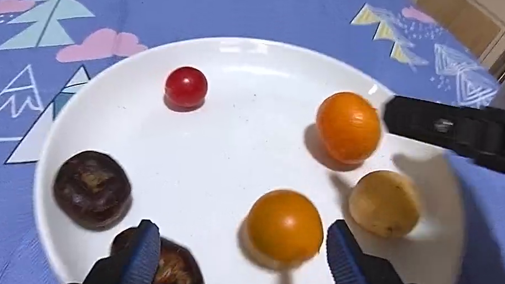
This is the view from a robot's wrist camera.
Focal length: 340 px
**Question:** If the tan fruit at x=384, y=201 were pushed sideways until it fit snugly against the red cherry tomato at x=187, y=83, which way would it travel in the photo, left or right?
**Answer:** Left

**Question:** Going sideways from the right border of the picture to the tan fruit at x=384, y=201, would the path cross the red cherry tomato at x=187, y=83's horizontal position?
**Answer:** No

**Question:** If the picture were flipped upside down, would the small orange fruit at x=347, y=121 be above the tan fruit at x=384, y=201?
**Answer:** No

